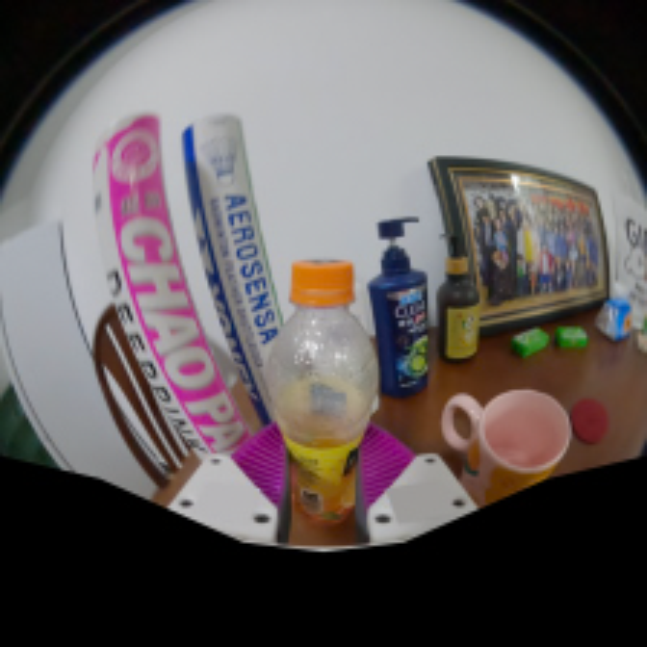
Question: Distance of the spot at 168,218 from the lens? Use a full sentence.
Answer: The spot at 168,218 lies at roughly 15.0 cm from the camera.

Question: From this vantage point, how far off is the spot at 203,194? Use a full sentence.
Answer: The distance between the lens and the spot at 203,194 is 18.9 cm.

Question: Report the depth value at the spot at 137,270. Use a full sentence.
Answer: The camera depth at the spot at 137,270 is 13.5 cm.

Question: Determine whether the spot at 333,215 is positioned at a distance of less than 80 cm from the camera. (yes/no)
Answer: yes

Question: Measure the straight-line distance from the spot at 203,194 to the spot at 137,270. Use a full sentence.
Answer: As the crow flies, the spot at 203,194 to the spot at 137,270 is 9.8 cm.

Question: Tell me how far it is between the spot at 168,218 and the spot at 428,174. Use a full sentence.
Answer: A straight line from the spot at 168,218 to the spot at 428,174 would be 46.9 cm long.

